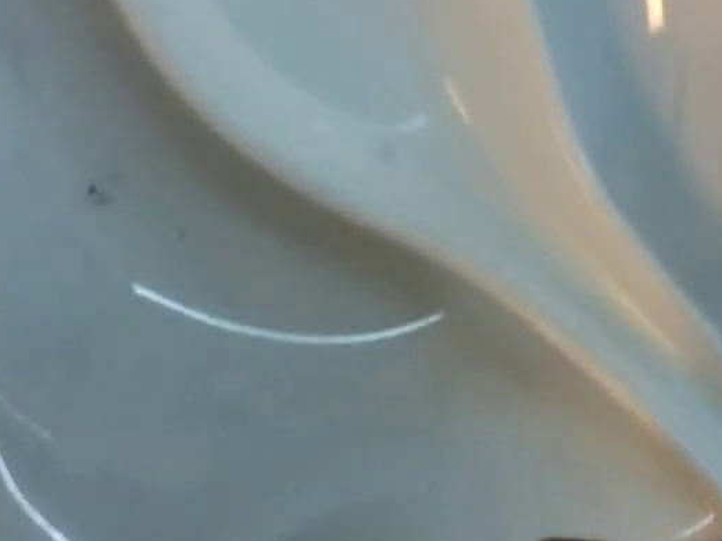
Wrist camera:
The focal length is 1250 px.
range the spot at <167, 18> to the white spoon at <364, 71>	24 mm.
